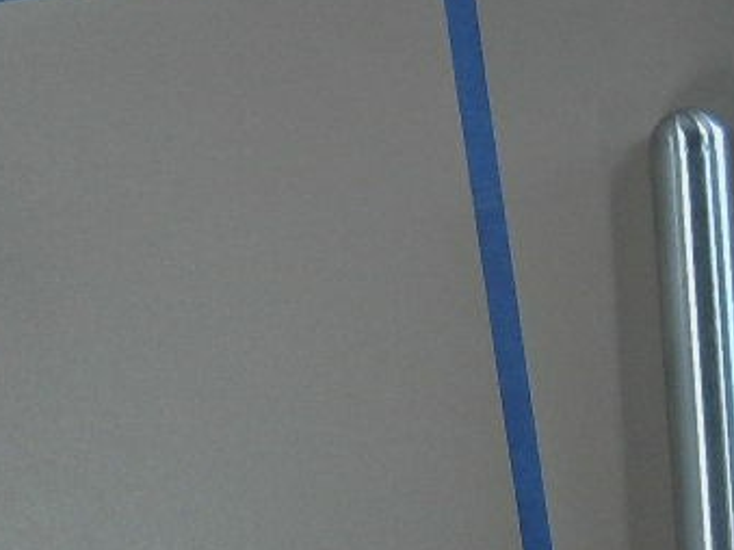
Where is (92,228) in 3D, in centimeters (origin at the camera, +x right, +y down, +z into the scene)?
(-9.1, -1.5, 33.9)

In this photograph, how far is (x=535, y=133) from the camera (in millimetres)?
323

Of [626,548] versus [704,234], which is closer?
[704,234]

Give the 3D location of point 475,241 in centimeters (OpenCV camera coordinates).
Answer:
(3.5, -1.1, 32.8)

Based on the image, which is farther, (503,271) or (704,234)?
(503,271)

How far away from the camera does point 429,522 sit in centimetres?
34.0

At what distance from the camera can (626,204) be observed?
0.323 m

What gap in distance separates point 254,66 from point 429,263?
3.35 inches

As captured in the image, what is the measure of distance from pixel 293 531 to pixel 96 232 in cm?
12.0

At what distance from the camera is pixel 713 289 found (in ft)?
1.002

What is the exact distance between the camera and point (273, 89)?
0.328m

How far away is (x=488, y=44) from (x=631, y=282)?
0.295ft

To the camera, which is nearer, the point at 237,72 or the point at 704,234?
the point at 704,234

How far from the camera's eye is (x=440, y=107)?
32.4 cm

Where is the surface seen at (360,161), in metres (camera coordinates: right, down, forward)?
(-0.002, -0.037, 0.329)

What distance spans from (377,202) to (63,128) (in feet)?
0.346

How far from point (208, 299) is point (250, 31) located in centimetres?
8.9

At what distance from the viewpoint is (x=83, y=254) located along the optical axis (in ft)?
1.115

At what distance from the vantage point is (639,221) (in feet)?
1.060

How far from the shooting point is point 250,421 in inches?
13.44

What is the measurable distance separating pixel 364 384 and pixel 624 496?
95 millimetres
